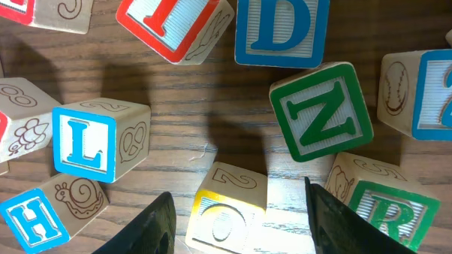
<question>Work out how far left or right the wooden block at (x=49, y=212) is from the claw.
A. right by 9 cm B. left by 9 cm</question>
<answer>B</answer>
<question>Work out how far left or right the cube at (x=100, y=125) is from the claw.
A. right by 6 cm B. left by 6 cm</question>
<answer>B</answer>
<question>How much more forward travel do the fingers need to be level with the cube at (x=100, y=125) in centimeters? Roughly is fine.</question>
<answer>2 cm</answer>
